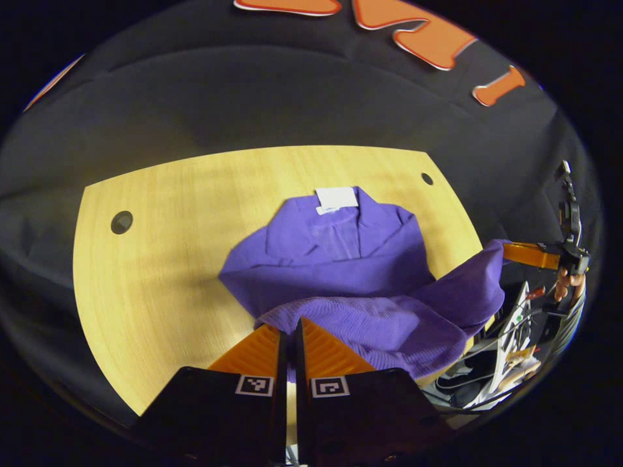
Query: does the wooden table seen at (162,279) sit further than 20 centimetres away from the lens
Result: Yes.
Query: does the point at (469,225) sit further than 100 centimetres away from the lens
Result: No.
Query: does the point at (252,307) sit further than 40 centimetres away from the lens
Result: No.
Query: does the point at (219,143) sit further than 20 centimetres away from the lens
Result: Yes.
